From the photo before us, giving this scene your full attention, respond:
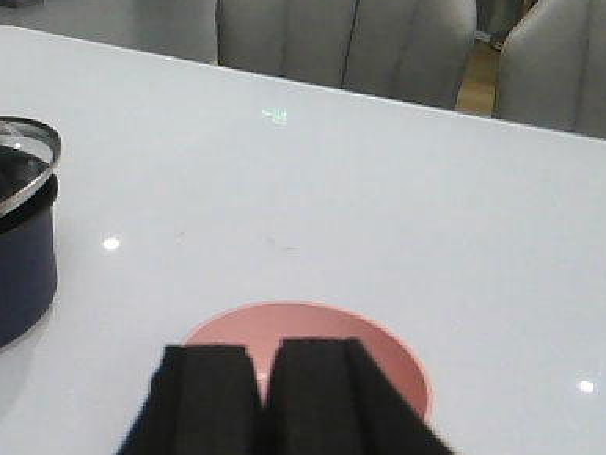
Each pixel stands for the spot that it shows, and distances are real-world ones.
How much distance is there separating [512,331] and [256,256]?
19.7cm

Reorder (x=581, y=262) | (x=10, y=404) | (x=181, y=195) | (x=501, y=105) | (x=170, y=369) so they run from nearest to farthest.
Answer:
(x=170, y=369)
(x=10, y=404)
(x=581, y=262)
(x=181, y=195)
(x=501, y=105)

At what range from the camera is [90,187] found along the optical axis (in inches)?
27.50

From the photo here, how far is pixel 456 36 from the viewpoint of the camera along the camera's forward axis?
126.5cm

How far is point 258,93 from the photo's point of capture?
95.8cm

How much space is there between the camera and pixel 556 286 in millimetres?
612

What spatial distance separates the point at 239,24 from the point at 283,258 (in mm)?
892

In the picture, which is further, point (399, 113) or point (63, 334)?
point (399, 113)

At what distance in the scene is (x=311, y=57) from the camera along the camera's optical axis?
1.468 m

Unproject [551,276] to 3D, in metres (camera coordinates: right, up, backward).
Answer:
(0.192, -0.038, -0.623)

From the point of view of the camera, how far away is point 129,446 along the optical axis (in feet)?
0.287

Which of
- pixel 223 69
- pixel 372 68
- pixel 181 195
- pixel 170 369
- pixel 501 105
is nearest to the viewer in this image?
pixel 170 369

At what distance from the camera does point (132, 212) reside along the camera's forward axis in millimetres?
662

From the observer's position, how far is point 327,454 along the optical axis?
91 millimetres

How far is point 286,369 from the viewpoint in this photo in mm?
105

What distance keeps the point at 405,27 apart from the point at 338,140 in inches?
23.84

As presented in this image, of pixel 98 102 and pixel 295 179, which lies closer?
pixel 295 179

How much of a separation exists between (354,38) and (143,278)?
980mm

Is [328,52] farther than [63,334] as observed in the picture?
Yes

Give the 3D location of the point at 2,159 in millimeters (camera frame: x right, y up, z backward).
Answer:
(-203, 46, -509)

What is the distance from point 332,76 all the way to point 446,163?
71.8cm

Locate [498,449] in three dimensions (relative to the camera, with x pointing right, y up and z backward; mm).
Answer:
(109, -124, -454)

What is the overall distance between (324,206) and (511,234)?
161mm
